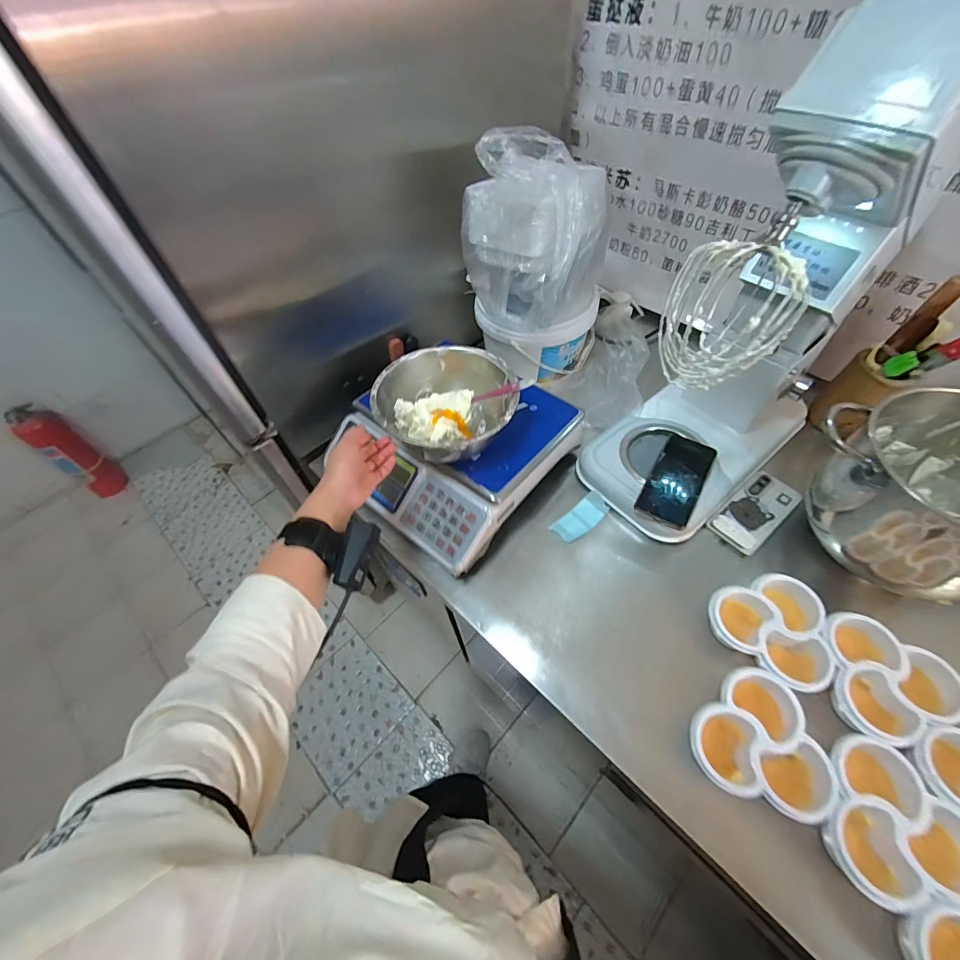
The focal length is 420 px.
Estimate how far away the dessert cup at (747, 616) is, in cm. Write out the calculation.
Edges: (709, 600), (761, 630)
Actual span across the view ≈ 8.1 cm
Span in the image = √((761 − 709)² + (630 − 600)²) = 60 px
Depth = focal length × actual span ÷ span in the image = 420 × 8.1 ÷ 60 = 56.7 cm
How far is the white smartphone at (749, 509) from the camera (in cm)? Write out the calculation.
Edges: (783, 483), (726, 543)
Actual span across the view ≈ 13.5 cm
Span in the image = √((783 − 726)² + (543 − 483)²) = 83 px
Depth = focal length × actual span ÷ span in the image = 420 × 13.5 ÷ 83 = 68.3 cm
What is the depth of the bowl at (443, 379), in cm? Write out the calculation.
Edges: (369, 402), (518, 402)
Actual span across the view ≈ 22.5 cm
Span in the image = 518 − 369 = 149 px
Depth = focal length × actual span ÷ span in the image = 420 × 22.5 ÷ 149 = 63.4 cm
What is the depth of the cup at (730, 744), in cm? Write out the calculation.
Edges: (725, 705), (726, 792)
Actual span across the view ≈ 10.2 cm
Span in the image = √((726 − 725)² + (792 − 705)²) = 87 px
Depth = focal length × actual span ÷ span in the image = 420 × 10.2 ÷ 87 = 49.2 cm
